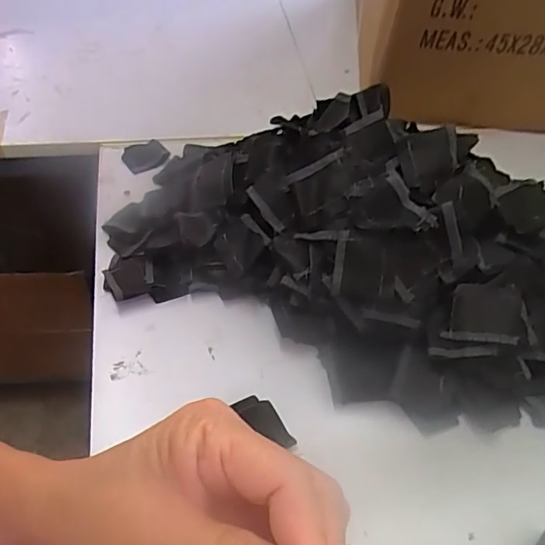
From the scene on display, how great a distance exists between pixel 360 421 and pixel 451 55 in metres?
0.488

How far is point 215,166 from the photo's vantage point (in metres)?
0.557

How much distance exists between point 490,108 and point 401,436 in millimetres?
504

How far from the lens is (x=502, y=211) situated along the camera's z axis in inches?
20.08

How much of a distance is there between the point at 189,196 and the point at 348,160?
0.586 feet

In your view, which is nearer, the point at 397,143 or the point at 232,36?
the point at 397,143

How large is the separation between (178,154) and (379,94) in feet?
0.846

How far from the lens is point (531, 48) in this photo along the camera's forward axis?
71.9cm

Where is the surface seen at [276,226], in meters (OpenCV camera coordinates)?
(-0.003, -0.037, 0.488)

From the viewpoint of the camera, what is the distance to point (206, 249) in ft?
1.684

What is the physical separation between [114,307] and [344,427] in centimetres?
24.8

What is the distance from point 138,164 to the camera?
2.149ft

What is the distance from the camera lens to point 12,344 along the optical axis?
99.6cm

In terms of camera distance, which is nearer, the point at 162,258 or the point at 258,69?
the point at 162,258

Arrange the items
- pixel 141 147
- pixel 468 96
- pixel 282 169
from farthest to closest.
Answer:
pixel 468 96 > pixel 141 147 > pixel 282 169

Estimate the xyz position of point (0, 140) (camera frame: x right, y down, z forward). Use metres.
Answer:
(-0.366, -0.173, 0.660)

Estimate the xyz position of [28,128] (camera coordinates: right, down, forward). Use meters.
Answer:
(-0.343, -0.195, 0.696)

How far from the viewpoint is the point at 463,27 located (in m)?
0.706

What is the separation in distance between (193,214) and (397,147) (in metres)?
0.197

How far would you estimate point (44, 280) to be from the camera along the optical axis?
0.877 meters

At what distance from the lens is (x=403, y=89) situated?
2.480 ft

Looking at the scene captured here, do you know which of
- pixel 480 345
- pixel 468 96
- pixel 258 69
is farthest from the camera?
pixel 258 69

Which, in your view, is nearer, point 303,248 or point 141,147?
point 303,248
